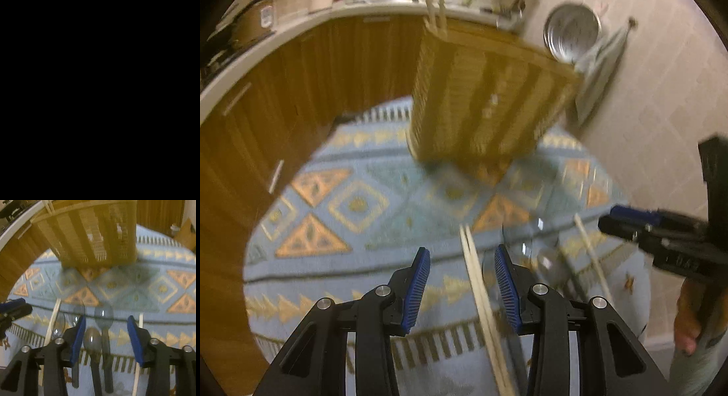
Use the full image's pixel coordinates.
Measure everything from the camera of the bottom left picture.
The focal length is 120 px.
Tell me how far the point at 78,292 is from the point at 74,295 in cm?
1.2

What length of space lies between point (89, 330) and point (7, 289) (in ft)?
2.103

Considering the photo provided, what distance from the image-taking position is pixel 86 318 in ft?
0.707

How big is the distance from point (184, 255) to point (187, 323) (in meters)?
0.168

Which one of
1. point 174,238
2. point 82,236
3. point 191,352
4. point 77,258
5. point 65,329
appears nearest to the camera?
point 191,352

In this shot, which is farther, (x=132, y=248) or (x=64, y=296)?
(x=64, y=296)

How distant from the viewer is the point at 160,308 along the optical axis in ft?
0.612

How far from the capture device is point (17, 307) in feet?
0.512

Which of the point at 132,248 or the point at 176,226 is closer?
the point at 132,248

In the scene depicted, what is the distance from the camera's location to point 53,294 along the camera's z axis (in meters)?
0.257

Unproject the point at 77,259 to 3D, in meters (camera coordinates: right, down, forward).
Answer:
(-0.046, -0.085, 0.247)

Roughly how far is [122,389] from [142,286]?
0.637 feet

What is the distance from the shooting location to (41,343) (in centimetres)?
21.7

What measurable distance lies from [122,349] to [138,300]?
0.302ft

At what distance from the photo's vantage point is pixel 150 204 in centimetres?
74.1

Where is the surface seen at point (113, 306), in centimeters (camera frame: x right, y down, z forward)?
(2.9, 1.6, 21.1)

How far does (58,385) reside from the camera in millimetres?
44

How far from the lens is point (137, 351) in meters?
0.075

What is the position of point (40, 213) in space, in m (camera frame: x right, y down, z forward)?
(-0.124, -0.170, 0.173)

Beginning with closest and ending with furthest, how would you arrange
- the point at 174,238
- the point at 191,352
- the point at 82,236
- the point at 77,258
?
the point at 191,352 < the point at 82,236 < the point at 77,258 < the point at 174,238

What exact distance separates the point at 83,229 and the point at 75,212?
36mm

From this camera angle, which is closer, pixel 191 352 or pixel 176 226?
pixel 191 352

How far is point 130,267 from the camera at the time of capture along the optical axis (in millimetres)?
235
